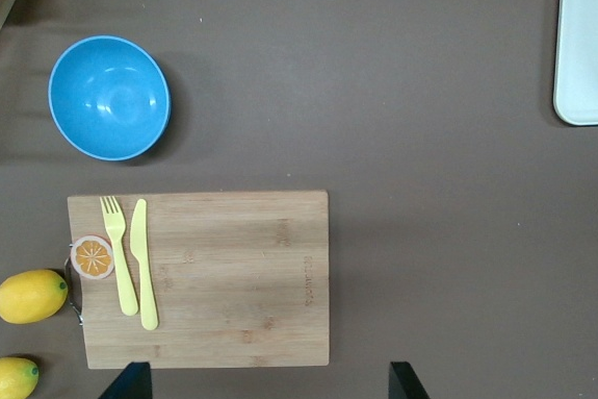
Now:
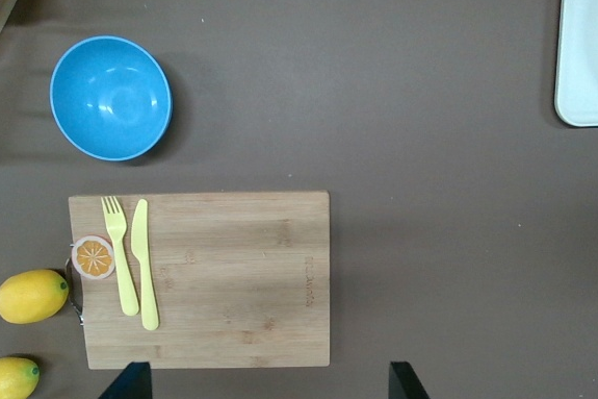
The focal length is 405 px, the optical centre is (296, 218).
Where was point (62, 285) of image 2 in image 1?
[62, 285]
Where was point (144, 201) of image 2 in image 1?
[143, 201]
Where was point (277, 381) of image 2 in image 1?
[276, 381]
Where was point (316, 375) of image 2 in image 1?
[316, 375]
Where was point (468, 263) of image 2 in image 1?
[467, 262]
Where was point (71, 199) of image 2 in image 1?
[70, 199]
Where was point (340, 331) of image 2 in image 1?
[339, 331]
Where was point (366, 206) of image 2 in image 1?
[365, 206]
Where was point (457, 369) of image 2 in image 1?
[456, 368]
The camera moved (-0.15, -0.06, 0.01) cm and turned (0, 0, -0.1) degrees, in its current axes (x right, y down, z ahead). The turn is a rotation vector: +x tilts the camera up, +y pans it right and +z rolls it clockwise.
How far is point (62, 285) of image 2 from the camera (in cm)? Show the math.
Same point in image 1: (62, 285)
Lens distortion: small
Without the rotation = (62, 285) rotated by (0, 0, 0.1) degrees = (62, 285)
Parallax in x = 62 - 62 = 0 px, too small to triangulate
Depth by eye: about 50.9 cm
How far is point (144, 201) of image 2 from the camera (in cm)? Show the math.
Same point in image 1: (143, 201)
Lens distortion: small
Without the rotation = (143, 201) rotated by (0, 0, 0.1) degrees = (143, 201)
Parallax in x = 143 - 144 = -1 px, too small to triangulate
Depth by eye: about 50.6 cm
